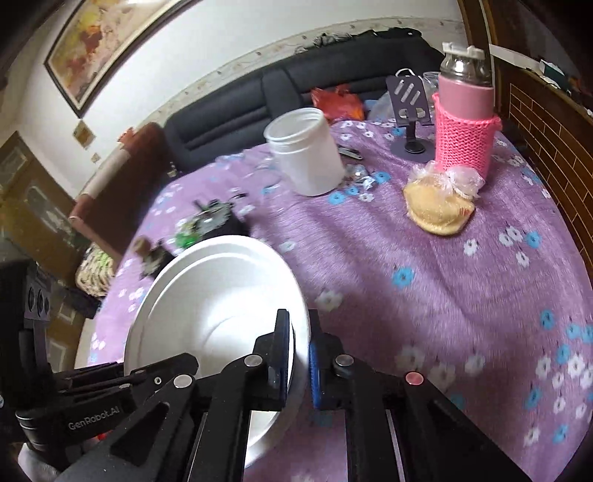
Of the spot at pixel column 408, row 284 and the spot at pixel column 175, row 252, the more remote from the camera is the spot at pixel column 175, row 252.
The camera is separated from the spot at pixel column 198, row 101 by 45.5 inches.
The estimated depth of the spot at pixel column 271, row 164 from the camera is 16.1 inches.
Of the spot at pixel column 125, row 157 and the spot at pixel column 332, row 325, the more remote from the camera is the spot at pixel column 125, row 157.
